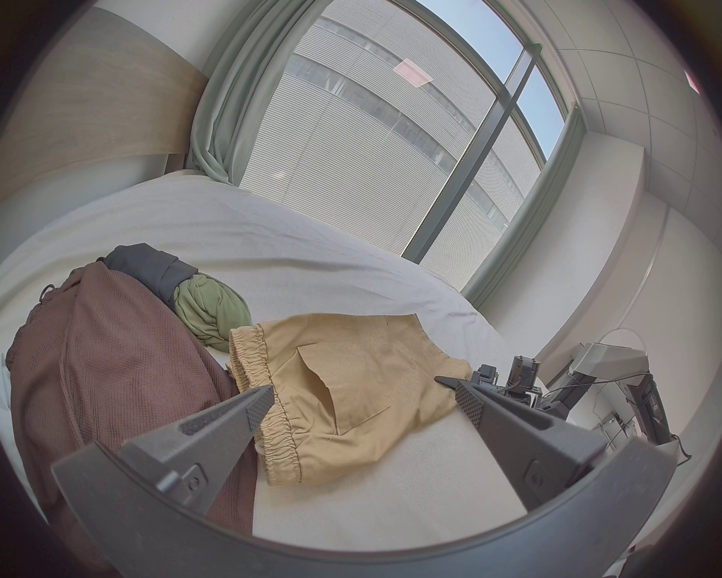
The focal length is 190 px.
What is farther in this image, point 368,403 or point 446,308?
point 446,308

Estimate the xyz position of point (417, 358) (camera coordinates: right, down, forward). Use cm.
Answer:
(12.5, 15.3, 41.2)

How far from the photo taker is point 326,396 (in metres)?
0.20

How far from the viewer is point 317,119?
2.796ft

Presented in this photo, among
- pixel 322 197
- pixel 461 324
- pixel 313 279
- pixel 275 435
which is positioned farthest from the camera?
pixel 322 197

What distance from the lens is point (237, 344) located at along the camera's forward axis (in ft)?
0.54

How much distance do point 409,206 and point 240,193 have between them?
109.3cm

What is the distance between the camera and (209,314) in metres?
0.21

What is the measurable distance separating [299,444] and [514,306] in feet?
7.15

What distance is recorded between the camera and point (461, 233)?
146.9cm

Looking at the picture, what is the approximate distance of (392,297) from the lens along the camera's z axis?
64.8cm

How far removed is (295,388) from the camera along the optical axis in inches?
7.43

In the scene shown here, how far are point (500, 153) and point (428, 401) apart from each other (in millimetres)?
1824

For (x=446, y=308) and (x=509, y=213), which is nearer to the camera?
(x=446, y=308)

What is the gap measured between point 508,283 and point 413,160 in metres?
1.53

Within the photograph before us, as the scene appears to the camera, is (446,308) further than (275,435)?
Yes

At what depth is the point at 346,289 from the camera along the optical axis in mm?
526

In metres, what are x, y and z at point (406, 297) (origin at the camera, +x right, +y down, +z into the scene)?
(0.171, 0.030, 0.718)

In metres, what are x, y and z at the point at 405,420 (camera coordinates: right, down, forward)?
(0.061, 0.180, 0.233)

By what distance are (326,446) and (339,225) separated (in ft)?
4.10

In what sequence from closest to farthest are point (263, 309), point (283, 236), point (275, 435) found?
point (275, 435), point (263, 309), point (283, 236)

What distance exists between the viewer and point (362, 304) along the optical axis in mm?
505

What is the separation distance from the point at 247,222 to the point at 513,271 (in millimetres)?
2244
